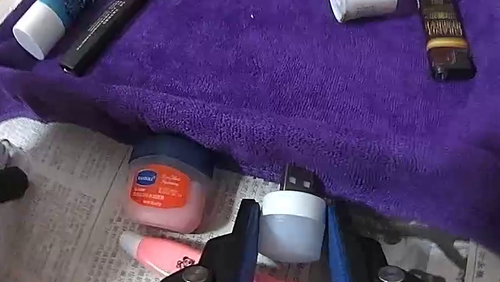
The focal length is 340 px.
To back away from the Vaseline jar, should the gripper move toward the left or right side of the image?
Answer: right
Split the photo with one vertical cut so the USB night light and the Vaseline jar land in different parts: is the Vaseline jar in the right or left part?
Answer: left
